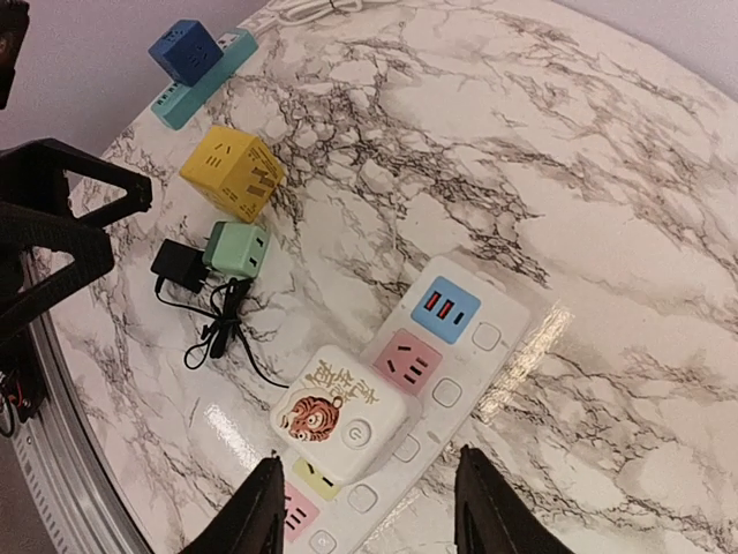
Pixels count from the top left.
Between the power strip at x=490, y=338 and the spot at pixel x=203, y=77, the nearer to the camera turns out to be the power strip at x=490, y=338.
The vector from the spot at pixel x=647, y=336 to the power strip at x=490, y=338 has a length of 0.123 metres.
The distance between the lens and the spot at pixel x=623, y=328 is 0.236 metres.
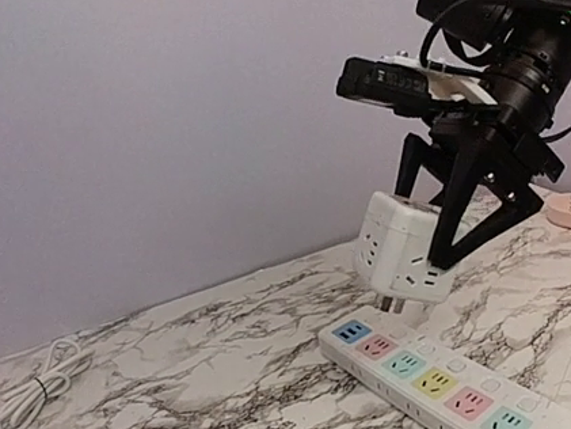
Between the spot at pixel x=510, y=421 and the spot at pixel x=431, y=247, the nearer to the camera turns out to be the spot at pixel x=431, y=247.
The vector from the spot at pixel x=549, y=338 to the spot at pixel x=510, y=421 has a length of 0.166 metres.
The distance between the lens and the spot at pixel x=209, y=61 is 0.647 metres.
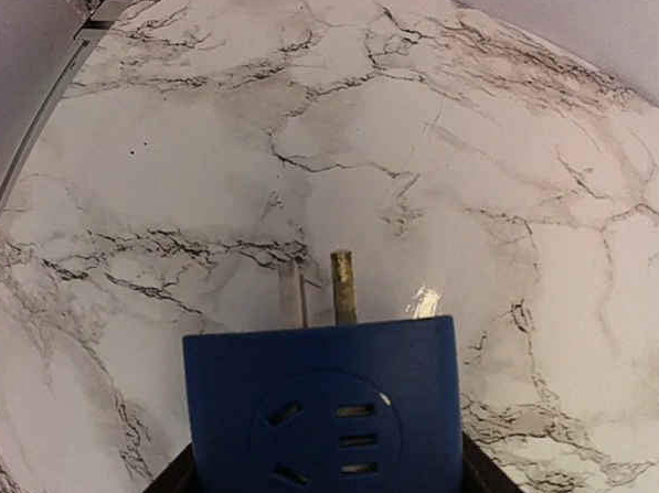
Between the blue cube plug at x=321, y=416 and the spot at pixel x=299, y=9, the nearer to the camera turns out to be the blue cube plug at x=321, y=416.
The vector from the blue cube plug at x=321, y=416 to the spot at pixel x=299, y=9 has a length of 0.182 metres.
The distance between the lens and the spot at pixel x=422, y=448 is 0.067 metres.
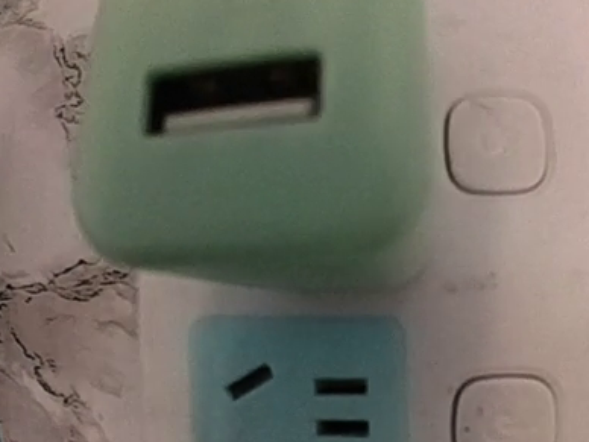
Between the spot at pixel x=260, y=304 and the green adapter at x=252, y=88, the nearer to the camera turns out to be the green adapter at x=252, y=88.
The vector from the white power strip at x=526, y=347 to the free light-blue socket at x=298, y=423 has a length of 0.034 metres.
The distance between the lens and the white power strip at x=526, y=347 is 0.064 metres.
